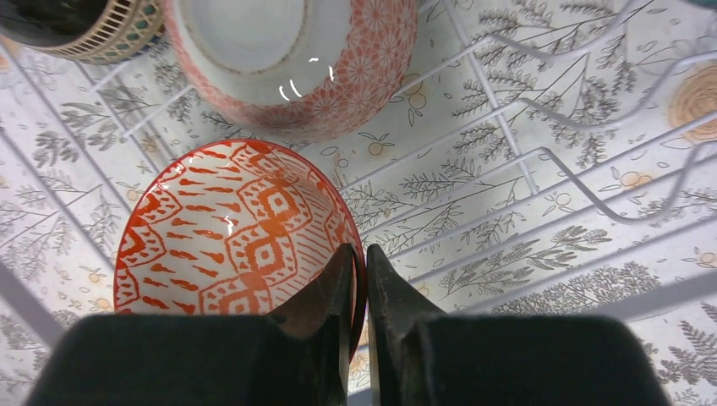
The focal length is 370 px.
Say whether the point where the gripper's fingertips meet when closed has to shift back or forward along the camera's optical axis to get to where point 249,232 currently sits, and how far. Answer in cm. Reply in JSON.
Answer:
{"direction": "forward", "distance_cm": 2.5}

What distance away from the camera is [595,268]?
0.230 m

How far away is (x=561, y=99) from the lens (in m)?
0.199

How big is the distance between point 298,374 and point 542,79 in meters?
0.207

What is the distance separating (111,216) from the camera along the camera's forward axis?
267mm

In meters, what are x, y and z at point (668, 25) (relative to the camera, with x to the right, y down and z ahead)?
(0.153, -0.091, 0.181)

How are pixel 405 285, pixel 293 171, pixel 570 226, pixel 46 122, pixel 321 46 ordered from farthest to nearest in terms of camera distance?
pixel 46 122
pixel 570 226
pixel 293 171
pixel 321 46
pixel 405 285

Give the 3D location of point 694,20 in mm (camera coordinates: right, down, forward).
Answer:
(164, -92, 179)

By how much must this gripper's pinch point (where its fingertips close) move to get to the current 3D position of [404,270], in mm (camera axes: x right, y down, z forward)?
(30, 25, 100)

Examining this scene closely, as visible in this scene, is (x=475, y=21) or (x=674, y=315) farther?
(x=674, y=315)

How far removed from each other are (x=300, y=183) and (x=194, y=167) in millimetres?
49

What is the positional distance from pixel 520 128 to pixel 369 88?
0.331ft

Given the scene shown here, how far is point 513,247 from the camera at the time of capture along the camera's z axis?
233 millimetres

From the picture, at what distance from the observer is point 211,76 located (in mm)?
142

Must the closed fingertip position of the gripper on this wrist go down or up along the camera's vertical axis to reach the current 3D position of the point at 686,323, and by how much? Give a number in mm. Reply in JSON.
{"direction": "down", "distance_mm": 57}

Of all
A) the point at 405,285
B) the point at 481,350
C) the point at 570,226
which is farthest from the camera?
the point at 570,226

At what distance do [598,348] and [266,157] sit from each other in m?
0.146

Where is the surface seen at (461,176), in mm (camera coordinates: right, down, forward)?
(60, -19, 222)

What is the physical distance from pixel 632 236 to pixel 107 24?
0.985 feet

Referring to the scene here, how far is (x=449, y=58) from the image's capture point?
0.180 meters

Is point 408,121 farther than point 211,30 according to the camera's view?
Yes

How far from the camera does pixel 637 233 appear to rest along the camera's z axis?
0.219 metres

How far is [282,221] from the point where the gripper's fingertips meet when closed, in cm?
4.3

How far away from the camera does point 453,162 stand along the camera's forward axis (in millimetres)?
219

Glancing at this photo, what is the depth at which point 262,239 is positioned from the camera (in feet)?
0.572

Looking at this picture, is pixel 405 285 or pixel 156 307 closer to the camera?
pixel 405 285

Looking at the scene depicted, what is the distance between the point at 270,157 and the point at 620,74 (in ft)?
0.609
